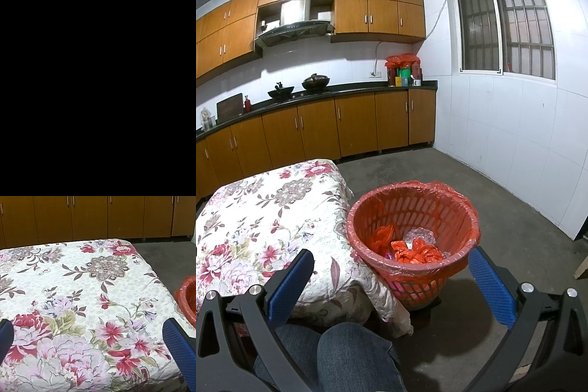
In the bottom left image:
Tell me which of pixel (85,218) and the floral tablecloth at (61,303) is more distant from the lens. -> Pixel (85,218)
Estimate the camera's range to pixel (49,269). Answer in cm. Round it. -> Roughly 52 cm
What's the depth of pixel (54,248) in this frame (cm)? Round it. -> Roughly 64 cm
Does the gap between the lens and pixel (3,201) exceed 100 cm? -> Yes
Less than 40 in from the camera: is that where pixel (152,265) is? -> No
